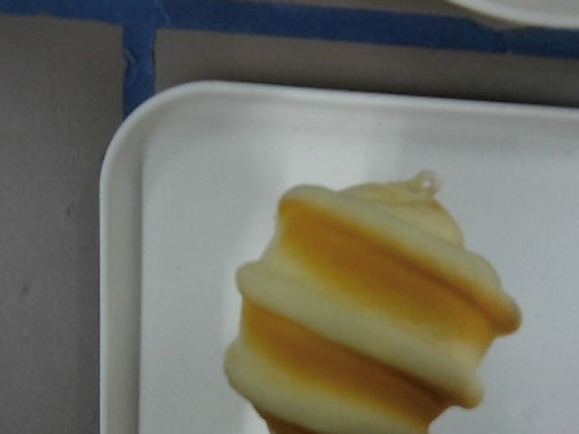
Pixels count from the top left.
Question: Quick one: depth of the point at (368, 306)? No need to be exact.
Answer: 0.12 m

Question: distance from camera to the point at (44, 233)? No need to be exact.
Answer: 0.19 m

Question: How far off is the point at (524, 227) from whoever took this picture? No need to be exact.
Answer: 0.20 m

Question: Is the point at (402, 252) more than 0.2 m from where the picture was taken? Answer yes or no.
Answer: No

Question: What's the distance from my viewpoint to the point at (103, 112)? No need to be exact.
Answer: 0.18 m

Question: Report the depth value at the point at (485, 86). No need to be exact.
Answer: 0.19 m

